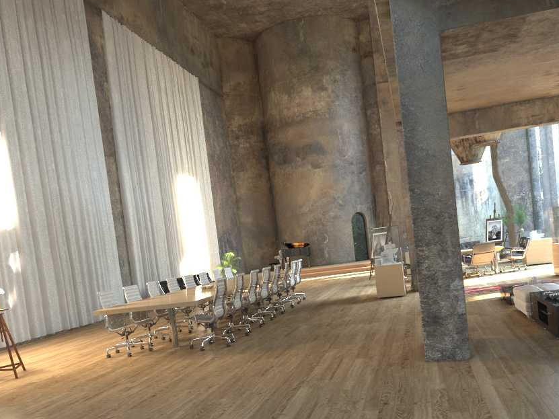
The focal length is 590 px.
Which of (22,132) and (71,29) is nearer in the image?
(22,132)

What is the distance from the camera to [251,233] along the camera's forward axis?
28.9 metres

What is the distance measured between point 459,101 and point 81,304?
31.6 ft

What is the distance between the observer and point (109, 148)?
676 inches

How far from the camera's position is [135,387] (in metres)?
6.36

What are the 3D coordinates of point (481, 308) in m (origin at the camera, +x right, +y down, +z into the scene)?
(3.27, 1.60, 9.47)

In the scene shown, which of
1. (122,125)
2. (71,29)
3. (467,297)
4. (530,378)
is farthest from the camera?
(122,125)

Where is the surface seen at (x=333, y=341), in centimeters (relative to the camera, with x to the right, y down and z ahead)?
(74, 179, 787)

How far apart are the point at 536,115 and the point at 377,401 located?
10.2 metres

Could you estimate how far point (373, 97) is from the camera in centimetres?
2926

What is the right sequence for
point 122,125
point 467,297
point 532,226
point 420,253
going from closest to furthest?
1. point 420,253
2. point 467,297
3. point 122,125
4. point 532,226

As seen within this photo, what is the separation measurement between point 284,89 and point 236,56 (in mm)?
3138

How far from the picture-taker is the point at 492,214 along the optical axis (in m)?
26.9

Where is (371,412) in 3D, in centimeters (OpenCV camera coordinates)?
(71, 156, 441)

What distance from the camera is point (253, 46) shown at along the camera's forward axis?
3049 cm

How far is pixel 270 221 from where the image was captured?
97.1ft

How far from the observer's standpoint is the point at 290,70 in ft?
92.6

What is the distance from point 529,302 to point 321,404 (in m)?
4.39

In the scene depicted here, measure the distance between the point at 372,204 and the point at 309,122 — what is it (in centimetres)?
485

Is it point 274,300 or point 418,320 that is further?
point 274,300

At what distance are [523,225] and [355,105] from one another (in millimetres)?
11645

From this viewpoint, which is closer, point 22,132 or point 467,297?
point 467,297

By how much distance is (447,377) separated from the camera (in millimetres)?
5225
